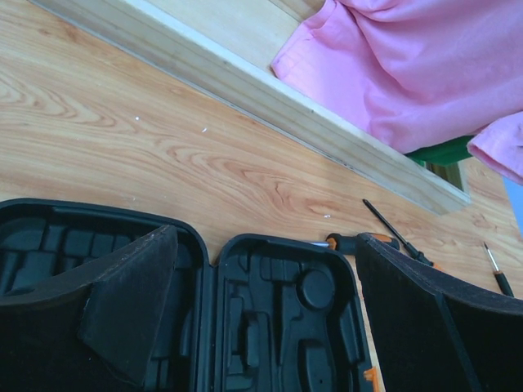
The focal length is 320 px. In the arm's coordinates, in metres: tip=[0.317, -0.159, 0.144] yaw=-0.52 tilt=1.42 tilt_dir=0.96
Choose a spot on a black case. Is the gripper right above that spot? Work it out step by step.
Black case: at (267, 320)
Where the gripper would land: (187, 285)
Error right in the picture ≈ 0.077 m
Error up in the picture ≈ -0.014 m
Picture right, in the arm's axes = (cos(yaw), sin(yaw)) = (cos(-0.52), sin(-0.52)) = (0.868, -0.497)
Picture up, in the arm's axes = (-sin(yaw), cos(yaw)) = (0.497, 0.868)
Move = error right × picture right + error up × picture up = 0.077 × (0.868, -0.497) + (-0.014) × (0.497, 0.868) = (0.060, -0.050) m
Goal = tip + move = (0.317, -0.159) + (0.060, -0.050) = (0.377, -0.209) m
Distance to move = √(0.060² + (-0.050)²) = 0.078 m
Lined up (within 0.02 m)? 0.078 ≥ 0.02, so no
